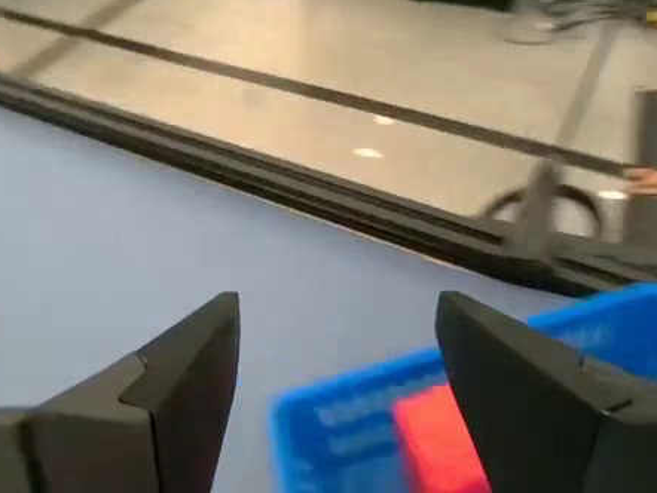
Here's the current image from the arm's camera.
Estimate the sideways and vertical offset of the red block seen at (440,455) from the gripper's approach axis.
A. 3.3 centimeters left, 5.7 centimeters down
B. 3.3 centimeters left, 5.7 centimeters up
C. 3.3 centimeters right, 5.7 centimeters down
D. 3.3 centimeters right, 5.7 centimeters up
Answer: C.
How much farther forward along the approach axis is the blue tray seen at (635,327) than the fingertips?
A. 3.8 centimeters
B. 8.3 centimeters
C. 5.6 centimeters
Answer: C.
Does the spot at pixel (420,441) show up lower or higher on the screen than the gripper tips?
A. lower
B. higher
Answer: A.
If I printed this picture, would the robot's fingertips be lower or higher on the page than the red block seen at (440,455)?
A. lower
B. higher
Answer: B.
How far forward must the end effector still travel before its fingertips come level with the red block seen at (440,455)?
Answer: 1.2 centimeters
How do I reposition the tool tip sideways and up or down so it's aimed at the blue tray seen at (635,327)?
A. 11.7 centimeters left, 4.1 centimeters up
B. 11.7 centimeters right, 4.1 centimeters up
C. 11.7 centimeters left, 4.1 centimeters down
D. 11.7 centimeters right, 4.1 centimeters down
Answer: D.
